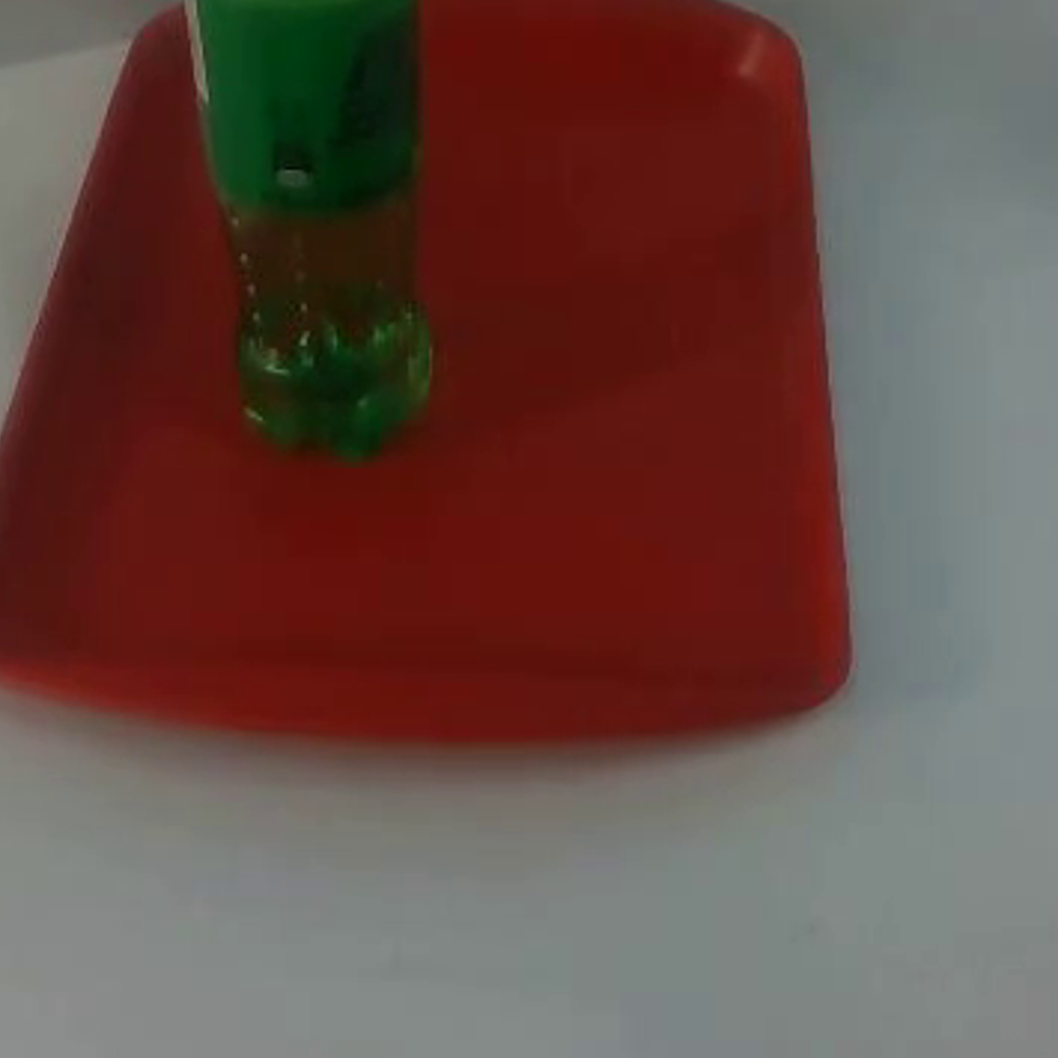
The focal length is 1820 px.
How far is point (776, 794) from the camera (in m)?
0.49
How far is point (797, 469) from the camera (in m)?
0.56
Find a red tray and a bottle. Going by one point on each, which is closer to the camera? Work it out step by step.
Red tray: pixel (591, 552), depth ≈ 54.5 cm
Bottle: pixel (299, 25), depth ≈ 45.4 cm
Depths: 45.4 < 54.5
Closer: bottle
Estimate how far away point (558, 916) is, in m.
0.47
